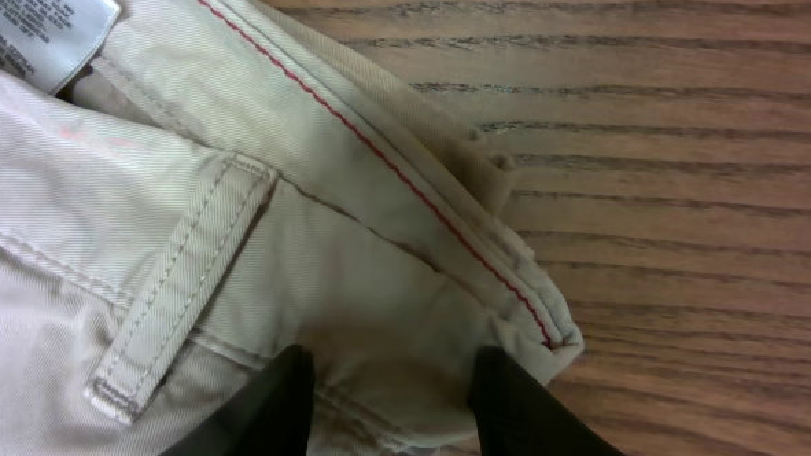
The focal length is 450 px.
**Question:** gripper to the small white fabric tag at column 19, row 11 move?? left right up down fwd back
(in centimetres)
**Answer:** Left by 9.6 centimeters; up by 7.0 centimeters; forward by 5.1 centimeters.

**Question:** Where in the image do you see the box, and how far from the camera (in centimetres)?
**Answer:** Box not found.

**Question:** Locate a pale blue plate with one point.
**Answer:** Pale blue plate not visible.

